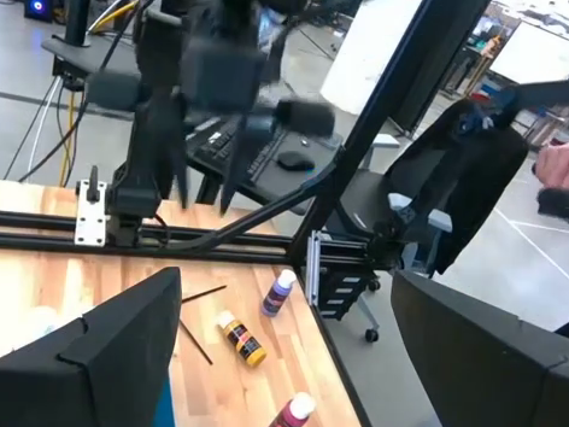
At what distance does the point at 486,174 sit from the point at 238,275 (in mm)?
1139

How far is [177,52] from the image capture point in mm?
508

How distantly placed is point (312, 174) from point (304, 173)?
0.03 m

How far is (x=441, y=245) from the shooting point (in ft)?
5.53

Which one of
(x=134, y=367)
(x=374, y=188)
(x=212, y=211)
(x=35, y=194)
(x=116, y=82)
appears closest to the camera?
(x=134, y=367)

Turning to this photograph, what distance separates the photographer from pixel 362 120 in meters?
0.67

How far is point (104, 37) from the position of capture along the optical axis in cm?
109.4

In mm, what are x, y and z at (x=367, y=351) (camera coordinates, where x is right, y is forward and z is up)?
(395, 1915, -668)

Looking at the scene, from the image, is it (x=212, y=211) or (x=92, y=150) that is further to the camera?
(x=92, y=150)

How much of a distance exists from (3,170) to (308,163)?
173.0 cm

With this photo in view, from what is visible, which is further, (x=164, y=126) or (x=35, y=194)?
(x=35, y=194)

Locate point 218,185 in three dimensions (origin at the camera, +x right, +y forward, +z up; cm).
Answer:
(-16.6, 96.8, 7.1)

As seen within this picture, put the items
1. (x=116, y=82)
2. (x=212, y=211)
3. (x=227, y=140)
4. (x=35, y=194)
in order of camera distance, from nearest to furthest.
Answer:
(x=116, y=82)
(x=35, y=194)
(x=212, y=211)
(x=227, y=140)

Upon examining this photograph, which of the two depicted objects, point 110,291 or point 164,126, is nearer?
point 164,126

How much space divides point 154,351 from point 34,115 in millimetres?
2886

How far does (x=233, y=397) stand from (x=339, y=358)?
0.23 metres

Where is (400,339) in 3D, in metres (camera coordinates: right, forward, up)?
(0.602, 2.077, -0.657)

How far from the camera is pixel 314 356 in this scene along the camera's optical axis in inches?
27.44

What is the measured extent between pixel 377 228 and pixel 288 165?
0.29m

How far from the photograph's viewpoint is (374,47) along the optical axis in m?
3.81

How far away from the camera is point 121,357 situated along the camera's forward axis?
6.8 centimetres

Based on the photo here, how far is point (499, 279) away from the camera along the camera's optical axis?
2888mm

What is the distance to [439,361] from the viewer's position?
88 mm
